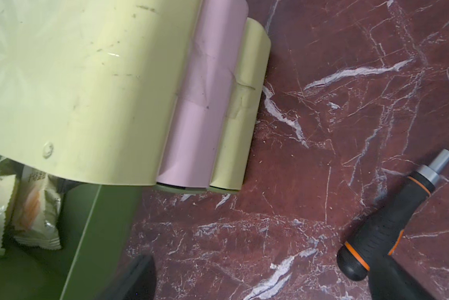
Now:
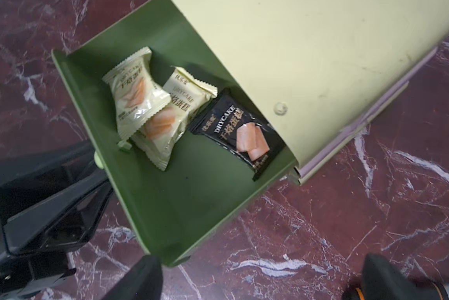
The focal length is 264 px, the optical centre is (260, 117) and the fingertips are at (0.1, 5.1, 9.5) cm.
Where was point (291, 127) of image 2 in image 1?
[63, 159]
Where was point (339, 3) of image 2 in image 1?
[61, 14]
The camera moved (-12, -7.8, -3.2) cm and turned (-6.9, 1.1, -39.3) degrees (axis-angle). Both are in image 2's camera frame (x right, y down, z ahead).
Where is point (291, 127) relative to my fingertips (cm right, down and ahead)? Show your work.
Same point in image 1: (63, 159)
Lens distortion: small
Without the rotation = (63, 159) rotated by (6.9, -1.1, 39.3) degrees = (81, -10)
Parallax in x = 81 − 291 = -210 px
Pixels from centre = 81 − 260 = -179 px
Depth = (focal length × move right − pixels from centre × move ahead) / parallax = (264 × (-12) − (-179) × (-3.2)) / (-210) = (-3168 − 572.8) / (-210) = -3740.8 / (-210) = 17.8 cm
Right of the camera = (x − centre x) × depth / focal length = (291 − 260) × 17.8 / 264 = 2.1 cm
Down from the camera = (y − centre y) × depth / focal length = (127 − 117) × 17.8 / 264 = 0.7 cm
From the fingertips = (right, down, depth) − fingertips = (2.1, 0.7, 17.8) − (0.1, 5.1, 9.5) = (2.0, -4.4, 8.3) cm
Would the fingertips close on that exact spot? no
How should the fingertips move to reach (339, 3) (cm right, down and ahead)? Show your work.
Same point in image 1: (61, 14)
Lens distortion: small
Without the rotation = (61, 14) rotated by (6.9, -1.1, 39.3) degrees = (169, -142)
Parallax in x = 169 − 339 = -170 px
Pixels from centre = 169 − 260 = -91 px
Depth = (focal length × move right − pixels from centre × move ahead) / parallax = (264 × (-12) − (-91) × (-3.2)) / (-170) = (-3168 − 291.2) / (-170) = -3459.2 / (-170) = 20.3 cm
Right of the camera ≈ 6.1 cm
Down from the camera ≈ -8.2 cm
From the fingertips = (right, down, depth) − fingertips = (6.1, -8.2, 20.3) − (0.1, 5.1, 9.5) = (6.0, -13.3, 10.8) cm
Would the fingertips close on that exact spot? no
